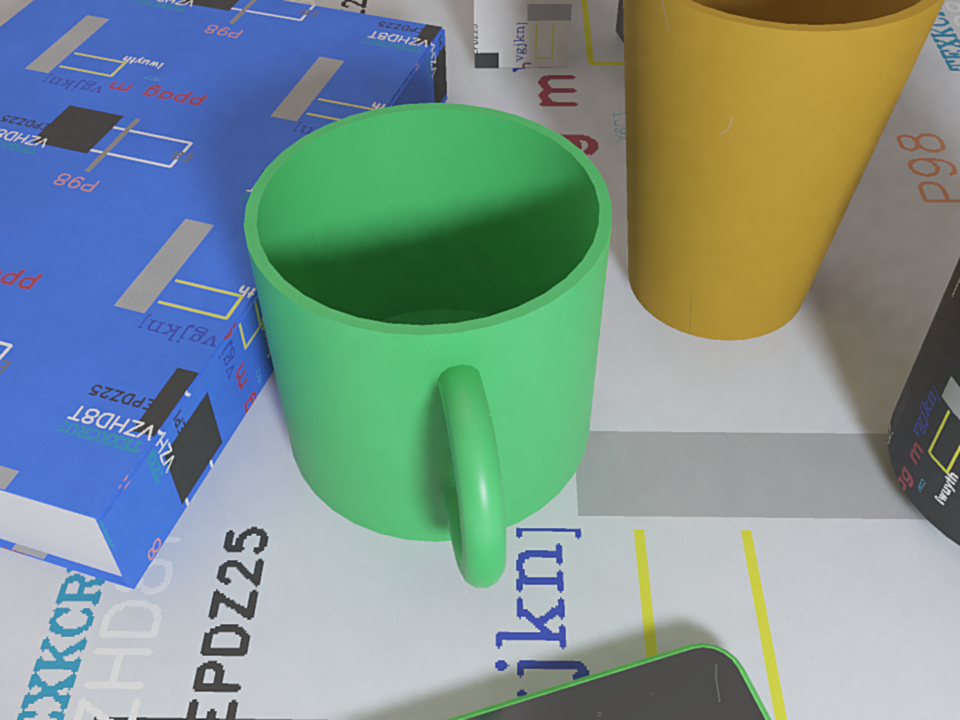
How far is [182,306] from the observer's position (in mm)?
301

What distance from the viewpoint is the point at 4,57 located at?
15.52 inches

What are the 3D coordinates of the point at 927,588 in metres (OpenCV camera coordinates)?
(0.116, 0.059, 0.273)

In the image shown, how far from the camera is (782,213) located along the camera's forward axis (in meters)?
0.29

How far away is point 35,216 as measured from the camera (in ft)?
1.08

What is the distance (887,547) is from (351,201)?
6.87 inches

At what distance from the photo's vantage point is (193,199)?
13.18 inches

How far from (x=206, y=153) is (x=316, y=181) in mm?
85

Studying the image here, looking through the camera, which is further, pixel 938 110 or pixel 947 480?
pixel 938 110

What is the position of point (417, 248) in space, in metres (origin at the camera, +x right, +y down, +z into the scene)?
(-0.019, -0.034, 0.320)

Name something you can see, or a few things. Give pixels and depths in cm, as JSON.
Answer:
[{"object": "mug", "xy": [434, 257], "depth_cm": 32.4}]

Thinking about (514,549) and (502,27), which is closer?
(514,549)

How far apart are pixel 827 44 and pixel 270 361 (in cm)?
18.1

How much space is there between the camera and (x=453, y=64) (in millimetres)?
449

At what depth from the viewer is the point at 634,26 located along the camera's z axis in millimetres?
275

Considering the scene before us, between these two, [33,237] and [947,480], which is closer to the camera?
[947,480]

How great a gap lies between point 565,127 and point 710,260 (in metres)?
0.13

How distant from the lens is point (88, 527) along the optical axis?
261 millimetres
